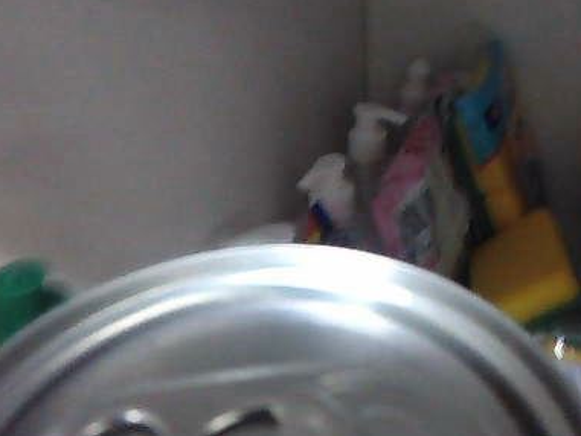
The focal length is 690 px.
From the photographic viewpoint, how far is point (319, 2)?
51.4 centimetres

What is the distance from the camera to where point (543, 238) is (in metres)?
0.487

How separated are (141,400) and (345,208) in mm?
278

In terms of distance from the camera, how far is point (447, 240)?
1.659 feet

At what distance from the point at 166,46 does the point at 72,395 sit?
0.716ft

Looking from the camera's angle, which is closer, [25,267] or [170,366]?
[170,366]

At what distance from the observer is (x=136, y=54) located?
1.094 ft

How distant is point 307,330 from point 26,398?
0.072 metres

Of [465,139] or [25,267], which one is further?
[465,139]

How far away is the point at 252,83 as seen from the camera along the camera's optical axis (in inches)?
17.17

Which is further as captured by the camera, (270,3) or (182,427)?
(270,3)

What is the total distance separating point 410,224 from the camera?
0.469 m

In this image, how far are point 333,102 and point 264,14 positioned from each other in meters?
0.133

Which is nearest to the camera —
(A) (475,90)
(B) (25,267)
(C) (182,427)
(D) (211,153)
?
(C) (182,427)

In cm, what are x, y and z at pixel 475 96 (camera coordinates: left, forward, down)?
(-13.3, 49.3, -8.8)

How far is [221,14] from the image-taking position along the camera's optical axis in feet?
1.302

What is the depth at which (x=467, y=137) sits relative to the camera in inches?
19.83

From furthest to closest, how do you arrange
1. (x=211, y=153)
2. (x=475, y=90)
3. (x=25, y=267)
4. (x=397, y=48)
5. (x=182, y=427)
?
1. (x=397, y=48)
2. (x=475, y=90)
3. (x=211, y=153)
4. (x=25, y=267)
5. (x=182, y=427)

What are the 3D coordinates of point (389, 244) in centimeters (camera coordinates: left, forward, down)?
(-6.4, 44.8, 1.7)

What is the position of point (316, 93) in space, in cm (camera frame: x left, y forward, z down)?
(-2.0, 52.8, -9.4)

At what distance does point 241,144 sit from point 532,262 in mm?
216

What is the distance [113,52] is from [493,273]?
307 mm

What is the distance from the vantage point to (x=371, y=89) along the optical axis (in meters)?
0.656
